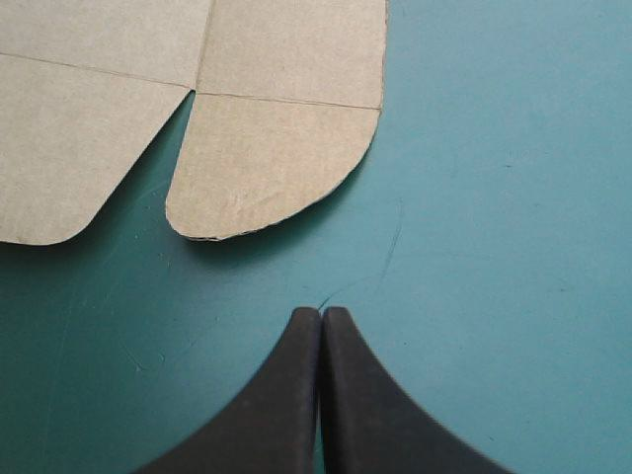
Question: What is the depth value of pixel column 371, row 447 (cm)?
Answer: 6.5

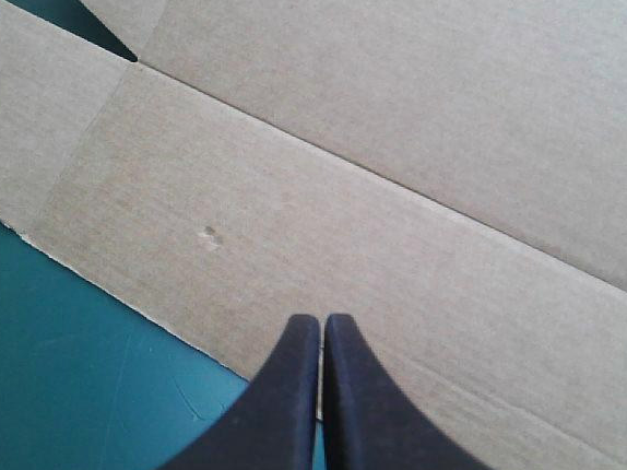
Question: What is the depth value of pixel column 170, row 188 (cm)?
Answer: 24.9

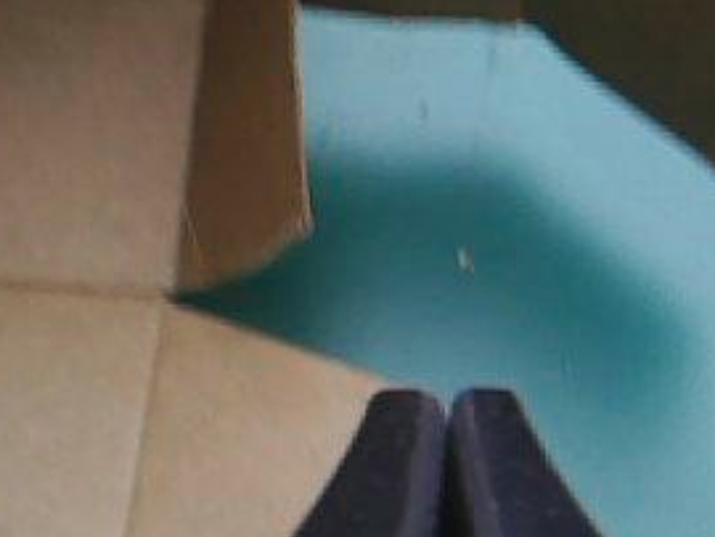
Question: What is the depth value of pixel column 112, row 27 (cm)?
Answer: 45.6

